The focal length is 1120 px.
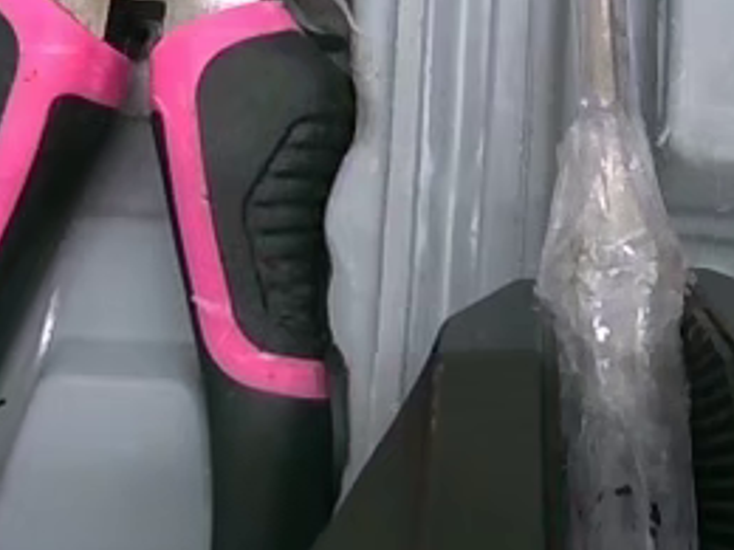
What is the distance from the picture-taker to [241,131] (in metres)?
0.124

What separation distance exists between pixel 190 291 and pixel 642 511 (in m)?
0.059

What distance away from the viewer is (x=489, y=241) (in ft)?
0.420

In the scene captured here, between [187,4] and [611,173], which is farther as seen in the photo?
[187,4]

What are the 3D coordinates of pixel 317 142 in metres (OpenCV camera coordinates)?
(-0.005, -0.015, 0.127)

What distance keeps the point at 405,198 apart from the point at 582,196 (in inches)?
1.42

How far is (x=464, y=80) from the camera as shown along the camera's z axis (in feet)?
0.429

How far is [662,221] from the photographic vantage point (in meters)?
0.095

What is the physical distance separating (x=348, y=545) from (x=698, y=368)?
0.033 metres

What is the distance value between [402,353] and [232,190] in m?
0.026

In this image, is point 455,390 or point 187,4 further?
point 187,4

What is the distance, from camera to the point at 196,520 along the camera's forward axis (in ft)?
0.445

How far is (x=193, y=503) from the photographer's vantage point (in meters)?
0.136

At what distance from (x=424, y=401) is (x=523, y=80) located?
6.1 cm

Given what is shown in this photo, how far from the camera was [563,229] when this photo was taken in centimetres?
9.6

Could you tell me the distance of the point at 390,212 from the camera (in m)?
0.128

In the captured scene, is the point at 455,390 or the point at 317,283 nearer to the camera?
the point at 455,390

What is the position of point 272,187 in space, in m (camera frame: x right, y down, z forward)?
(-0.010, -0.010, 0.125)

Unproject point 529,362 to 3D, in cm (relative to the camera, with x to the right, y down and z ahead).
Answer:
(1.2, 0.6, 8.0)

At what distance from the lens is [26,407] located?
13.9 cm
